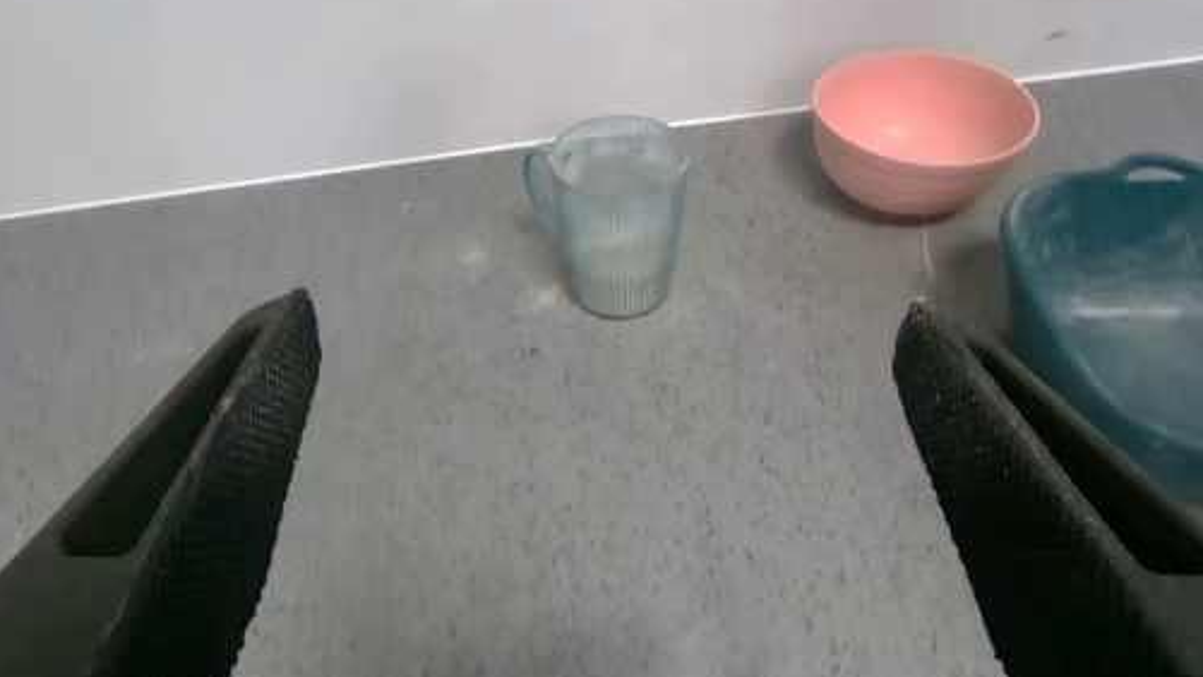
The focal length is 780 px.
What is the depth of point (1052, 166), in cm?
58.5
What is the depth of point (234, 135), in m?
0.638
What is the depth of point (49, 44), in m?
0.574
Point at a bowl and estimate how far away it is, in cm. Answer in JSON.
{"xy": [923, 114], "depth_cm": 57.7}
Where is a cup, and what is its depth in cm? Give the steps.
Location: (608, 174)
Endpoints: (583, 124), (662, 302)
Apparent size = √((662 - 583)² + (302 - 124)²) = 195 px
Actual size ≈ 12.5 cm
Depth = focal length · actual size / apparent size = 780 · 12.5 / 195 = 50.0 cm
